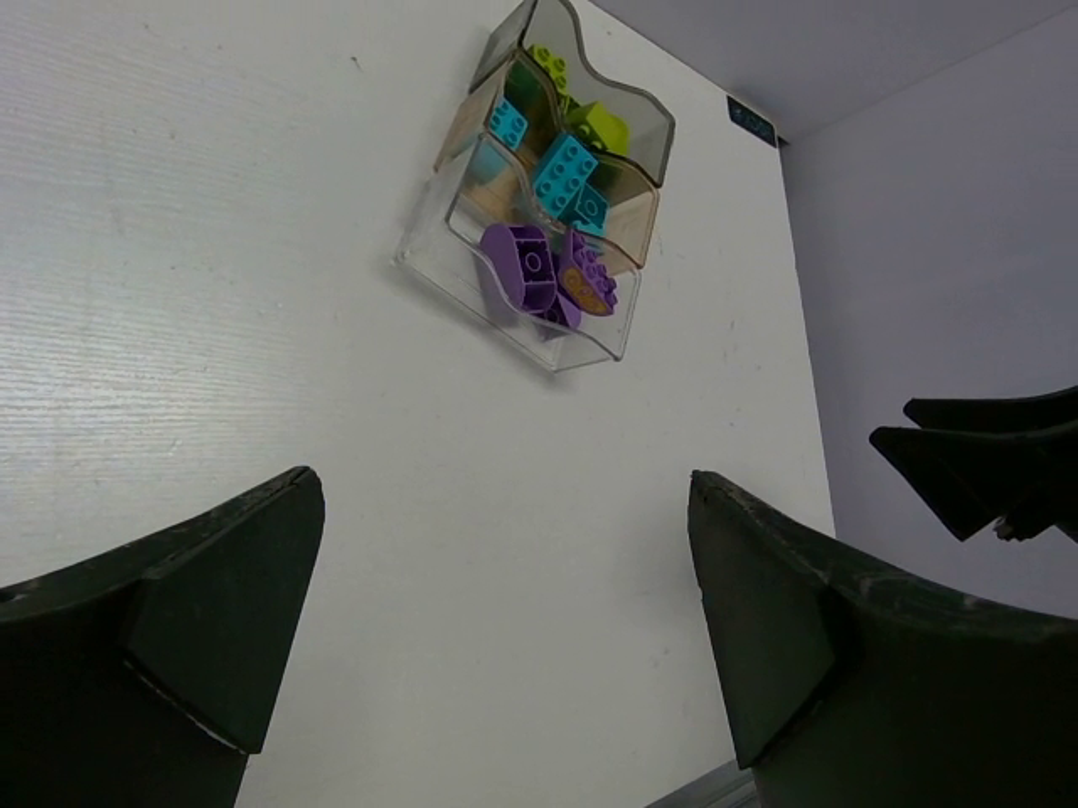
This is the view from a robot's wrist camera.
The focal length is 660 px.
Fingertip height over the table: 242 millimetres
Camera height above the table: 359 millimetres
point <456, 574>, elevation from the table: 0 millimetres
